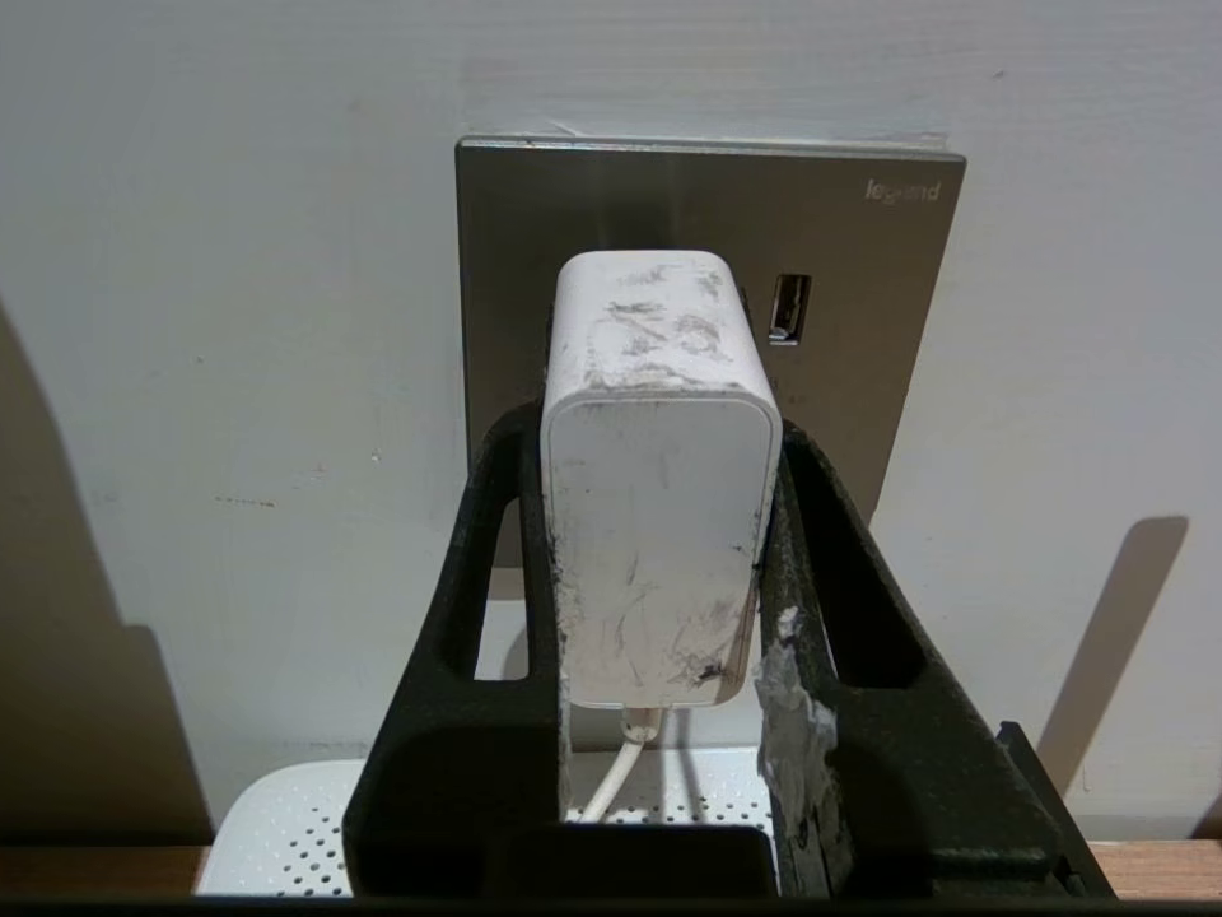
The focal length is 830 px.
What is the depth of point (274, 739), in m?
0.21
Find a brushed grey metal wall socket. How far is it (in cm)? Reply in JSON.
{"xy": [882, 319], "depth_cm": 15.6}
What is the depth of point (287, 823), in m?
0.20
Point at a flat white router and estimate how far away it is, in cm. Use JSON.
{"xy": [295, 828], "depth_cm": 19.8}
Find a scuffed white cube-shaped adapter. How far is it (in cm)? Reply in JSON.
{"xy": [660, 511], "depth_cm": 10.8}
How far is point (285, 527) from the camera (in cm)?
18.3
